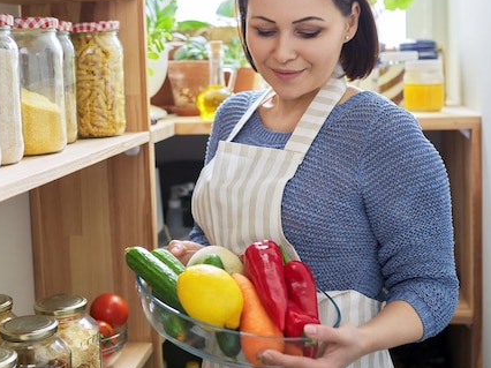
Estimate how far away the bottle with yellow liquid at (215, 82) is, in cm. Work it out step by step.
Opposite edges: (221, 41), (204, 120)
Real size ≈ 20.0 cm
Apparent size = √((221 - 204)² + (120 - 41)²) = 81 px
Focal length ≈ 820 px
Depth = focal length × real size / apparent size = 820 × 20.0 / 81 = 202.5 cm
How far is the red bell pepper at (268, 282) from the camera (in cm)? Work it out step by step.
Opposite edges: (268, 240), (282, 335)
Real size ≈ 12.7 cm
Apparent size = √((282 - 268)² + (335 - 240)²) = 96 px
Depth = focal length × real size / apparent size = 820 × 12.7 / 96 = 108.5 cm
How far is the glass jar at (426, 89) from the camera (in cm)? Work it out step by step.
Opposite edges: (424, 59), (424, 112)
Real size ≈ 12.8 cm
Apparent size = 112 - 59 = 53 px
Depth = focal length × real size / apparent size = 820 × 12.8 / 53 = 198.0 cm
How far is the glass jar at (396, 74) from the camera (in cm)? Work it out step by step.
Opposite edges: (414, 51), (396, 104)
Real size ≈ 14.4 cm
Apparent size = √((414 - 396)² + (104 - 51)²) = 56 px
Depth = focal length × real size / apparent size = 820 × 14.4 / 56 = 210.9 cm
